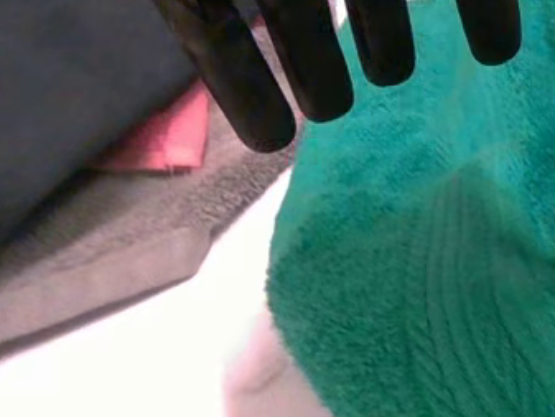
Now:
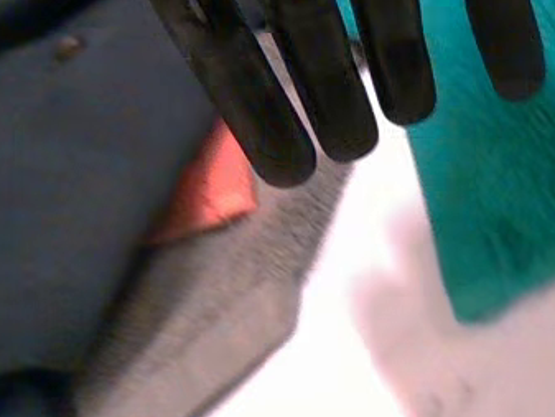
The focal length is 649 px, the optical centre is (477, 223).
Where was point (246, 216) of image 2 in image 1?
[188, 171]
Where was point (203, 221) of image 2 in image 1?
[149, 164]
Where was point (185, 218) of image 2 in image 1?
[135, 156]
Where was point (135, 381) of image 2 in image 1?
[39, 275]
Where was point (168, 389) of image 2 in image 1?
[65, 290]
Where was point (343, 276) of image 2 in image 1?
[250, 244]
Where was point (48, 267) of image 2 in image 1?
[2, 153]
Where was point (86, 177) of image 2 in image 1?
[64, 92]
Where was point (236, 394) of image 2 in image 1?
[122, 311]
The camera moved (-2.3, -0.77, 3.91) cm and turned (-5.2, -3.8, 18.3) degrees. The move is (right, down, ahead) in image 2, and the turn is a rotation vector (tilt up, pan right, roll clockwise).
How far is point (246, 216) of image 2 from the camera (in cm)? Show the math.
In image 1: (188, 171)
Lens distortion: small
Without the rotation = (188, 171) rotated by (5.2, 3.8, -18.3) degrees = (225, 199)
Shift in x = 225 - 246 = -21 px
Pixels from centre = 225 - 477 = -252 px
Depth = (focal length * move right - pixels from centre * move ahead) / shift = (649 * (-2.3) - (-252) * 3.91) / (-21) = (-1492.7 - (-985.32)) / (-21) = -507.38 / (-21) = 24.2 cm
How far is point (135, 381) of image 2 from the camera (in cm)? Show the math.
In image 1: (39, 275)
Lens distortion: small
Without the rotation = (39, 275) rotated by (5.2, 3.8, -18.3) degrees = (130, 337)
Shift in y = 337 - 381 = -44 px
Pixels from centre = 337 - 223 = 114 px
Depth = (focal length * move down - pixels from centre * move ahead) / shift = (649 * (-0.77) - 114 * 3.91) / (-44) = (-499.73 - 445.74) / (-44) = -945.47 / (-44) = 21.5 cm
